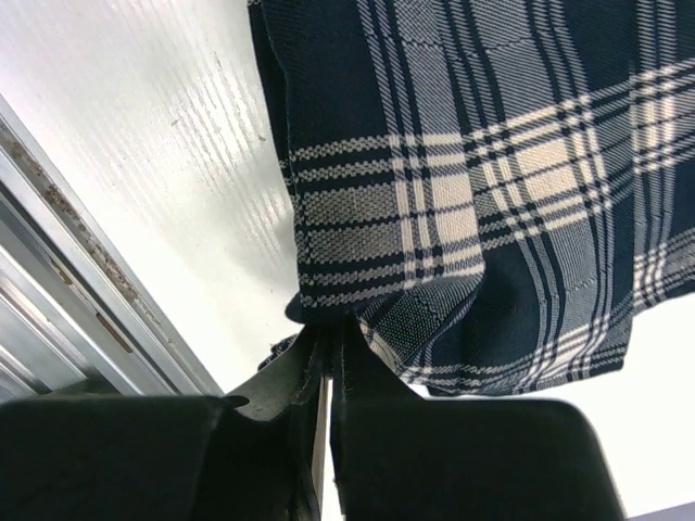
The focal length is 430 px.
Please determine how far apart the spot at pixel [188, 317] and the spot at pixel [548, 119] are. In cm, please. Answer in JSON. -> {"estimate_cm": 17.3}
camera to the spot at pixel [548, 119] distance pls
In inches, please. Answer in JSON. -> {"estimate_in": 5.9}
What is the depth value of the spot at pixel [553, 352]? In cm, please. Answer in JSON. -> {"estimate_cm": 19.0}
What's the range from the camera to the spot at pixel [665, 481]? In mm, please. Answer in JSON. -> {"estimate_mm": 333}
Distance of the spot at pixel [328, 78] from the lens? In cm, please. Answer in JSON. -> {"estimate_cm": 12.3}
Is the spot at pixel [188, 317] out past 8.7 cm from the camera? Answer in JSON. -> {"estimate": true}
